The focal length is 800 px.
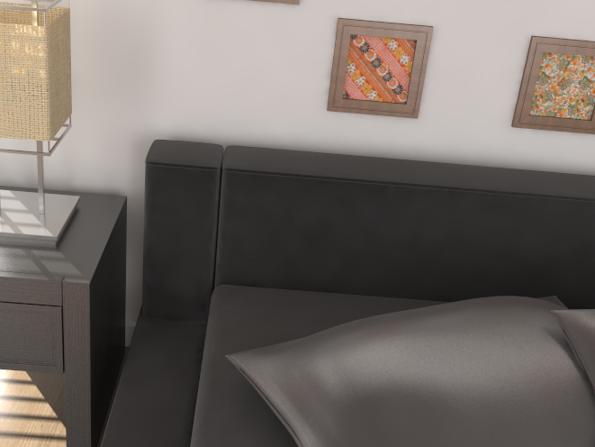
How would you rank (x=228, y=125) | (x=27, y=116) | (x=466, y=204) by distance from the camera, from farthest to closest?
(x=228, y=125) → (x=466, y=204) → (x=27, y=116)

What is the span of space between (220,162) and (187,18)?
31 centimetres

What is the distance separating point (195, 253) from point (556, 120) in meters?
0.84

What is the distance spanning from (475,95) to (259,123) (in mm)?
475

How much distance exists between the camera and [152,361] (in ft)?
5.33

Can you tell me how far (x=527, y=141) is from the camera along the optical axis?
180 centimetres

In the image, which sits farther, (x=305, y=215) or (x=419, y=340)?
(x=305, y=215)

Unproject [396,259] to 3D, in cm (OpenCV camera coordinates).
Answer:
(21, 8, 171)

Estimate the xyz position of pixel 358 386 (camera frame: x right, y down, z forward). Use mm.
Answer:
(93, 246, 1215)

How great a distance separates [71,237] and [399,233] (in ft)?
2.20

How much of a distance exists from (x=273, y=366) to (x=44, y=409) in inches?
26.9

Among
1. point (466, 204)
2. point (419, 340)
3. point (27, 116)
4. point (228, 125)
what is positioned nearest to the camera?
point (419, 340)

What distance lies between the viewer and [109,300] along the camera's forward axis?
165 centimetres

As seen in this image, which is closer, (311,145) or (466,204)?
(466,204)

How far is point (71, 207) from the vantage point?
1652mm

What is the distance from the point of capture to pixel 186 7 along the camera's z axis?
65.1 inches

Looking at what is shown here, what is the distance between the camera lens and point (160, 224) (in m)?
1.66

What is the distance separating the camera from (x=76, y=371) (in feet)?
4.93

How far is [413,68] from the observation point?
171 centimetres

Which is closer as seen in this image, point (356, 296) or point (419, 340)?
point (419, 340)

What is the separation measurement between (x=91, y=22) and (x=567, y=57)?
1.01 meters

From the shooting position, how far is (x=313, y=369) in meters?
1.27

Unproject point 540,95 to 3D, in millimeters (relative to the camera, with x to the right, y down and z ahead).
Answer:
(528, -279, 1754)
